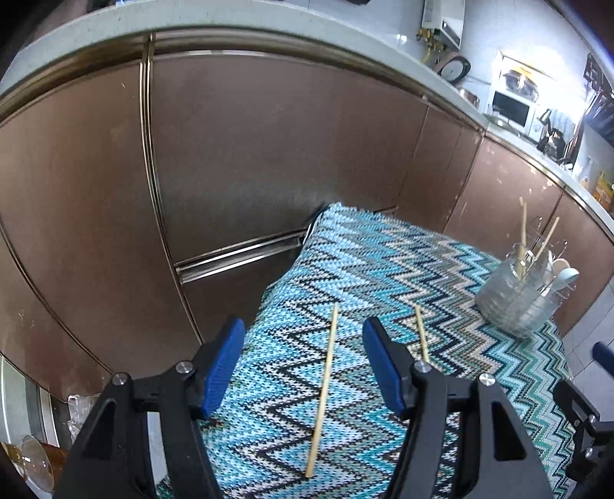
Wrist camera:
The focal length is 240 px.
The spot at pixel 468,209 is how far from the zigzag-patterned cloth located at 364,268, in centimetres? 94.0 centimeters
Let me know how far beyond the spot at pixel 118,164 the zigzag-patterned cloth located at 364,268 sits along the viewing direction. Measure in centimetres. 14.2 centimeters
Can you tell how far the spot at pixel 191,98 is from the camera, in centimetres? 19.9 centimeters
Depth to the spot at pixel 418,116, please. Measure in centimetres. 42.9 centimeters
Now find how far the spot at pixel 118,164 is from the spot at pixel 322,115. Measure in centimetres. 29.2 centimeters
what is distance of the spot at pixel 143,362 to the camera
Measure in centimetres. 40.6 centimeters
